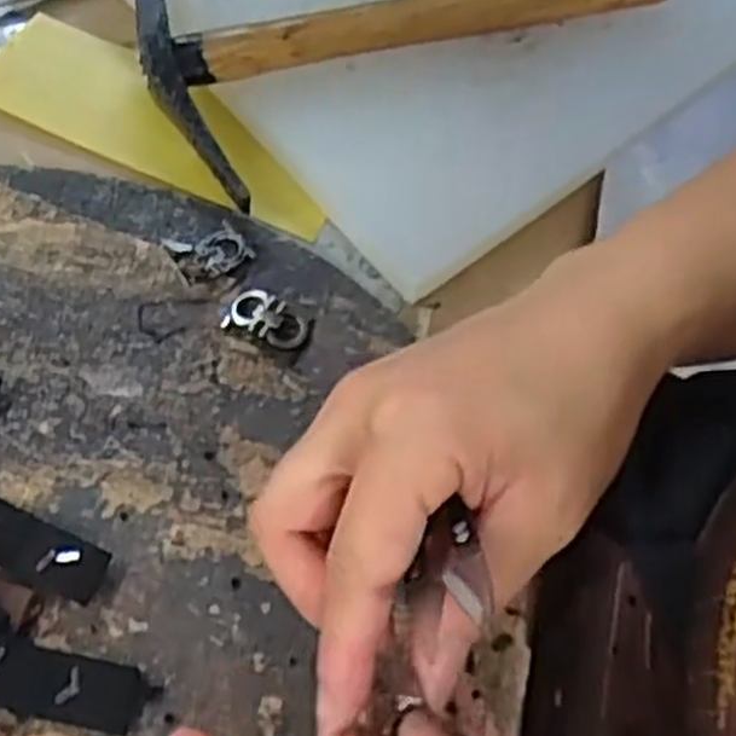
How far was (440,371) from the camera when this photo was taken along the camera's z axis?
26.2 centimetres

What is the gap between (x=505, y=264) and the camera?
412 millimetres

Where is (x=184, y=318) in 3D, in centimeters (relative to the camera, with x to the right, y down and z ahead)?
(-7.1, -1.9, 37.0)

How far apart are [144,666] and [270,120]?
22.9 centimetres

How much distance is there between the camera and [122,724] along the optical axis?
30.3 centimetres

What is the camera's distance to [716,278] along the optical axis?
30.3cm

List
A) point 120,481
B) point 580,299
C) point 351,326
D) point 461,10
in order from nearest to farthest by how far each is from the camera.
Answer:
point 580,299 → point 120,481 → point 351,326 → point 461,10

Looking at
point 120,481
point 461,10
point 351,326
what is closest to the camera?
point 120,481

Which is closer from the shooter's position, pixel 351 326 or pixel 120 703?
pixel 120 703

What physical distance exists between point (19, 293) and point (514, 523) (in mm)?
214

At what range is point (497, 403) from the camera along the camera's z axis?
25.7 cm

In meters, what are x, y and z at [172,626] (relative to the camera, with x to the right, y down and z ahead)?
(-0.064, 0.082, 0.318)

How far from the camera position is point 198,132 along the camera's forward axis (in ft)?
1.27

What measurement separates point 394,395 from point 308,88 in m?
0.20

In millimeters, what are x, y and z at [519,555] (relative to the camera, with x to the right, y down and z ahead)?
(37, 47, 268)

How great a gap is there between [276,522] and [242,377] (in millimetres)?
100

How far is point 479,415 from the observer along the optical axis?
25.4 cm

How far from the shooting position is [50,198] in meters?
0.39

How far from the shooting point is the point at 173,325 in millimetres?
368

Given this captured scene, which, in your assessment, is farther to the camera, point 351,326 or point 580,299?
point 351,326

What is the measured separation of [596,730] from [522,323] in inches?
6.11

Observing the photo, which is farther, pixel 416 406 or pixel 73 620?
pixel 73 620

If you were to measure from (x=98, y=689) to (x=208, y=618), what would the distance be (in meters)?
0.04
